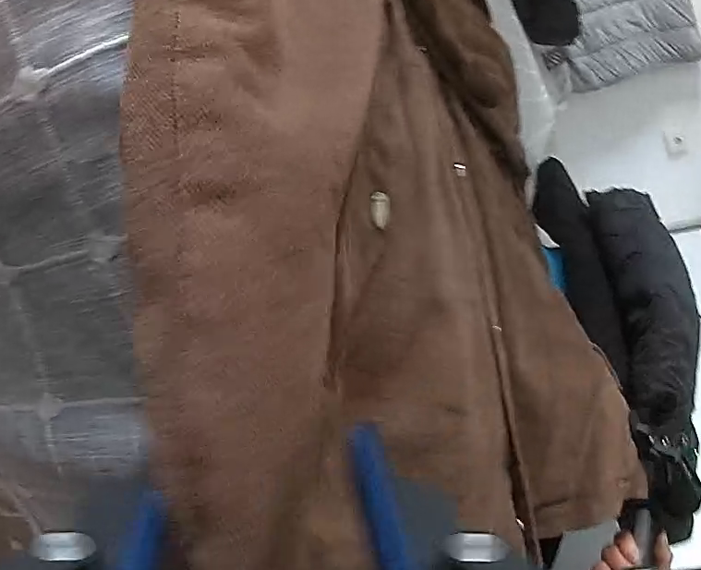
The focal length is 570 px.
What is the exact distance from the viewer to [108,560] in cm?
7.7

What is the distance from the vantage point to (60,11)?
0.166 meters

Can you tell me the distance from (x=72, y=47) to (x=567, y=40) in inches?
63.16

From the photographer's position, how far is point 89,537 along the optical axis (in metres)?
0.080

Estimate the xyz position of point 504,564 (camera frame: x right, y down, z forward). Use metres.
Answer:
(0.025, 0.042, 0.078)

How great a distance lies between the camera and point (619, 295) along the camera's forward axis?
0.774 m

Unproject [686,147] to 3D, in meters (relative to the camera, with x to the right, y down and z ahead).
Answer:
(1.402, -0.555, 1.998)

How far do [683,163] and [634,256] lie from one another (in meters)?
1.680

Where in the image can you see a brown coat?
[295, 211]

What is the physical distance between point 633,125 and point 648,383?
5.701 feet

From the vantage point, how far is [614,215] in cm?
80.0

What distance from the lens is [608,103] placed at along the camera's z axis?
2.048m

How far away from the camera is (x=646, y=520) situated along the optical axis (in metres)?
0.609

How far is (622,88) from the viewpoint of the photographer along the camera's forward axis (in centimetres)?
199.6
